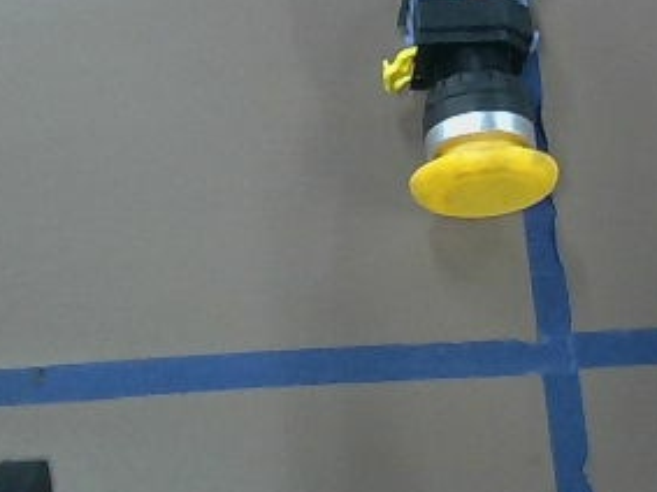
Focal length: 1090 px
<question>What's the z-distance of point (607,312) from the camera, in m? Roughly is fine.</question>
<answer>About 0.30 meters.</answer>
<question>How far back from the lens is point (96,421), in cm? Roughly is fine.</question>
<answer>About 29 centimeters.</answer>
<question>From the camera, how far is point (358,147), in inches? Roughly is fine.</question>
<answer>About 12 inches.</answer>
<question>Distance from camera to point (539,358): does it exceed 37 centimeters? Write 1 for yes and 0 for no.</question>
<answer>0</answer>
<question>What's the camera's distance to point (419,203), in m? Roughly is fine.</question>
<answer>About 0.31 meters.</answer>
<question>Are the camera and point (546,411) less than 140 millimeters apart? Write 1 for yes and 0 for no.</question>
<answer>0</answer>
